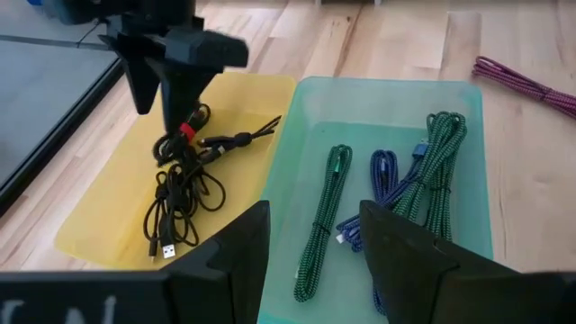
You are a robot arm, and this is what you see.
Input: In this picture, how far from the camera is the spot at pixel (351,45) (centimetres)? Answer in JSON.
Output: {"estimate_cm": 45.3}
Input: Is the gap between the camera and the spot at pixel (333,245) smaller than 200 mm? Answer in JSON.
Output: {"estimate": false}
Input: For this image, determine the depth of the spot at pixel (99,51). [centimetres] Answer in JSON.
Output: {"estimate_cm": 235.2}
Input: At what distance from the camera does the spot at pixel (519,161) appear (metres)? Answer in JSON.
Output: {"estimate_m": 0.306}
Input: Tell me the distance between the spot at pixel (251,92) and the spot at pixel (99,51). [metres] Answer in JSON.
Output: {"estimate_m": 2.609}
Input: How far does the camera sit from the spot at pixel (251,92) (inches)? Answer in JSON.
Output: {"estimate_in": 15.3}
